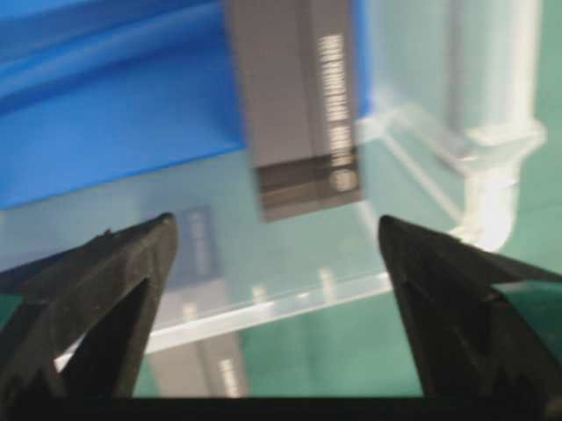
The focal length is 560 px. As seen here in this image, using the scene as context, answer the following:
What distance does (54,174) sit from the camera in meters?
0.34

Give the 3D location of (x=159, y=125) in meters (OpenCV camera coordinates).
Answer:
(-0.067, -0.048, 0.333)

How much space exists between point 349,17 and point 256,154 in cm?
7.1

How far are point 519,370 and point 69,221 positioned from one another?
33.8 cm

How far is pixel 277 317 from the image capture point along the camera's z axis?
9.46 inches

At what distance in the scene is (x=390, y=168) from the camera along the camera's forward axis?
0.31m

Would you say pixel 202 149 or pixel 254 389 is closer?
pixel 202 149

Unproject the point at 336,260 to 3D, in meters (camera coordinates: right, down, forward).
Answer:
(0.029, 0.025, 0.255)

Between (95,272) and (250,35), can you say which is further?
(250,35)

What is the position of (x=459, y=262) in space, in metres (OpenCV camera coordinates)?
(0.038, 0.012, 0.114)

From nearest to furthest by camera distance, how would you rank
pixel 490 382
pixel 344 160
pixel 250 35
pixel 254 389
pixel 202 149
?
pixel 490 382, pixel 250 35, pixel 344 160, pixel 202 149, pixel 254 389

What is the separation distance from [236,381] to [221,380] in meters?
0.01

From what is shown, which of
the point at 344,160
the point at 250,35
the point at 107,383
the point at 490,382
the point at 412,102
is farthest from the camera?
the point at 412,102

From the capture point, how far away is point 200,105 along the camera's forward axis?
33.1 cm

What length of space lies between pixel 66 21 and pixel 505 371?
28.9cm

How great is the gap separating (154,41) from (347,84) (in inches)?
4.93

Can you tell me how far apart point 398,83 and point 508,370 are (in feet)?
0.82

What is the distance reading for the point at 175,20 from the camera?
12.20 inches

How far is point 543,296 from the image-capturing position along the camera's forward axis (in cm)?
9.5

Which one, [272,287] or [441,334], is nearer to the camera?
[441,334]

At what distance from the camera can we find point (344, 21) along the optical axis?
0.765 ft

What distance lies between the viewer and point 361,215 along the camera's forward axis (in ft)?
0.92

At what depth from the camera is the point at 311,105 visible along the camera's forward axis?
9.75 inches
